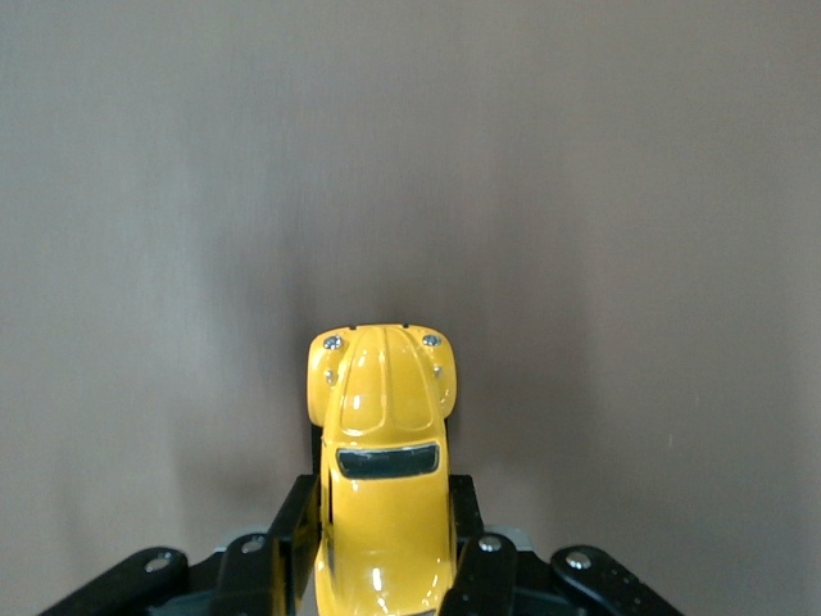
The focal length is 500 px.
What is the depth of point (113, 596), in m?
0.10
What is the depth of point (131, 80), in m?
0.16
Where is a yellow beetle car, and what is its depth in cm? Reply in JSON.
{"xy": [380, 379], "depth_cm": 14.8}
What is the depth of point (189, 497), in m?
0.16
